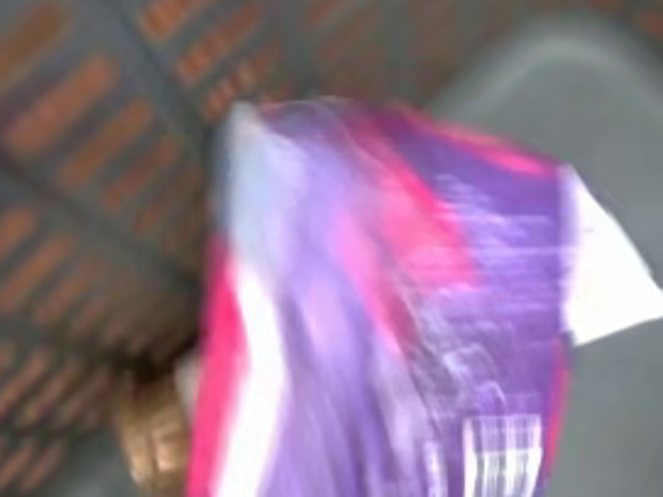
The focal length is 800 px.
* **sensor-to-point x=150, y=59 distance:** 189 mm
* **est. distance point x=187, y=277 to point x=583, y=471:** 185 mm
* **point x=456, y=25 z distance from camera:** 304 mm
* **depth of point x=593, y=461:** 331 mm
